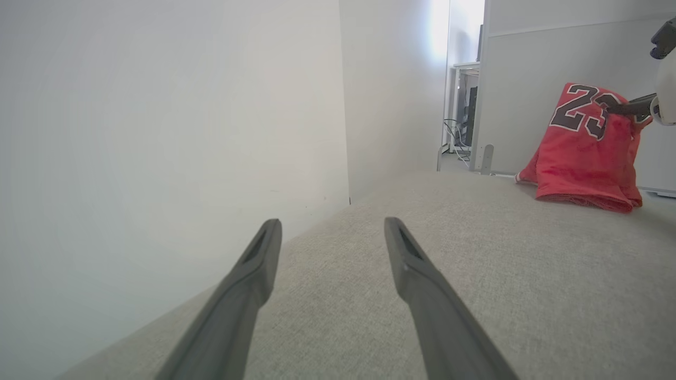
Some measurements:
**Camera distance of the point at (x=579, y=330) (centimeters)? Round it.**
Roughly 17 centimeters

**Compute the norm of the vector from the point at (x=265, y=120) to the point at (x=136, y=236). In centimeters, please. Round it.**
Roughly 27 centimeters

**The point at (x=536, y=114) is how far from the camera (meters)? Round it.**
Roughly 1.19 meters

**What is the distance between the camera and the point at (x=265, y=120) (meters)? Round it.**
Roughly 0.46 meters

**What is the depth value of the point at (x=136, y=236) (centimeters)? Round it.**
Roughly 32 centimeters

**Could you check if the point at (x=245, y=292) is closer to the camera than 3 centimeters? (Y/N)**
N

